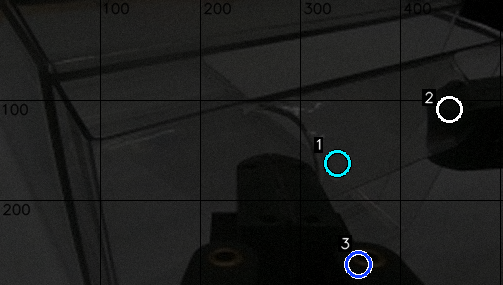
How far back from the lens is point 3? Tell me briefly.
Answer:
About 7.0 centimeters.
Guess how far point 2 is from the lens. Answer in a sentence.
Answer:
Point 2 sits about 12.9 centimeters away.
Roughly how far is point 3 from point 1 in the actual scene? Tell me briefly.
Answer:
Roughly 4.3 centimeters.
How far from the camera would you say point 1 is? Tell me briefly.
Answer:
Around 11.0 centimeters.
